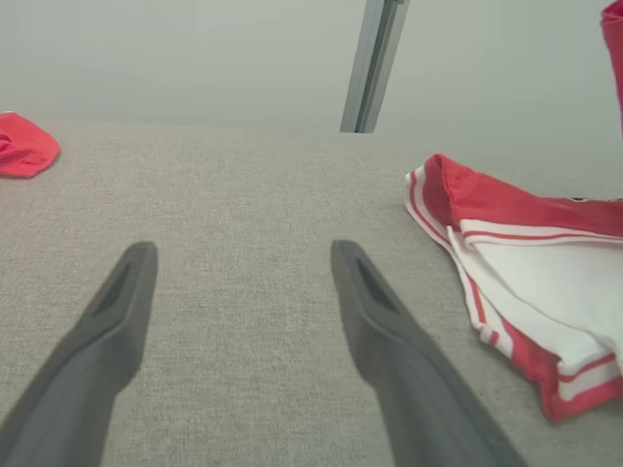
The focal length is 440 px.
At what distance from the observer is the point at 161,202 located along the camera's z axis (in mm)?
305

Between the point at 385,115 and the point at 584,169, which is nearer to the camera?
the point at 584,169

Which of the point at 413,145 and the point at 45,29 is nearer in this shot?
the point at 413,145

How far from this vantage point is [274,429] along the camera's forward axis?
0.620 ft

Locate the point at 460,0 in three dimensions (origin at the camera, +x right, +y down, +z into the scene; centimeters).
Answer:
(24.4, -38.5, 74.6)

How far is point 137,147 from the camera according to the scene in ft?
1.27

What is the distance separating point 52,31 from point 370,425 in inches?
29.33

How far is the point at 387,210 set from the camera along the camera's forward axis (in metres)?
0.34

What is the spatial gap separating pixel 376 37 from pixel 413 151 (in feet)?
1.25

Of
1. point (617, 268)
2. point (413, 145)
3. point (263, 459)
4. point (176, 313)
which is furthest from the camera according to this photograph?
point (413, 145)

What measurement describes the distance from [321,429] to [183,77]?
0.67 meters

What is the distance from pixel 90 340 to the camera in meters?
0.07

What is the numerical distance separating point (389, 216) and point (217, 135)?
207 millimetres

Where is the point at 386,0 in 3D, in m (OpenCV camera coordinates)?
(0.121, -0.381, 0.726)

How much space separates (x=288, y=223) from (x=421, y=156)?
0.20 metres

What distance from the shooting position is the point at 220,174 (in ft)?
1.16

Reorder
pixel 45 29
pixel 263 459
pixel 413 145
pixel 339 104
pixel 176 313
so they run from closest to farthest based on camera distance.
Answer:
pixel 263 459 → pixel 176 313 → pixel 413 145 → pixel 45 29 → pixel 339 104

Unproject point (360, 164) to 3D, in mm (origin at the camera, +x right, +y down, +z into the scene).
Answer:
(44, -63, 412)

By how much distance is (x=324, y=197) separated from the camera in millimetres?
343

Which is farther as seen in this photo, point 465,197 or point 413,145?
point 413,145

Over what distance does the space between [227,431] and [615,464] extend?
17.2 centimetres

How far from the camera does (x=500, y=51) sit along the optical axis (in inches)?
31.74

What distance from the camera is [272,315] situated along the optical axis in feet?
0.77
